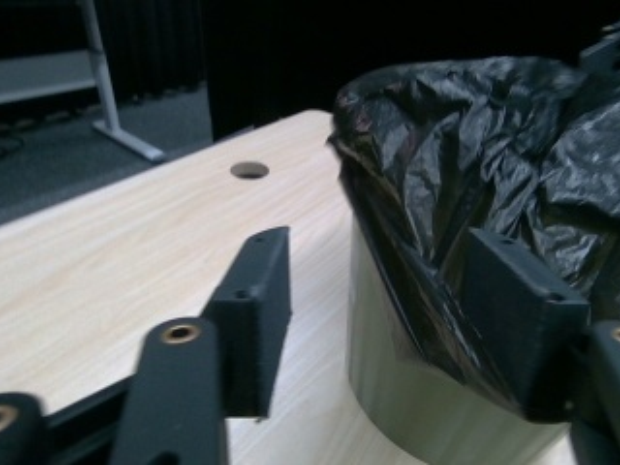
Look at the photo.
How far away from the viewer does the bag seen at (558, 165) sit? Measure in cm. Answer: Around 19.1 centimeters.
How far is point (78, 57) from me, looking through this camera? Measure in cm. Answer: Around 194.0 centimeters.
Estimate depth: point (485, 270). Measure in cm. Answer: Around 9.1 centimeters.
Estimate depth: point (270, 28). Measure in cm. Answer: Around 159.9 centimeters.
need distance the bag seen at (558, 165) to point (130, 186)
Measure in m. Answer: Around 0.453 meters.
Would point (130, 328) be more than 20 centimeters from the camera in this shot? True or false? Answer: True.
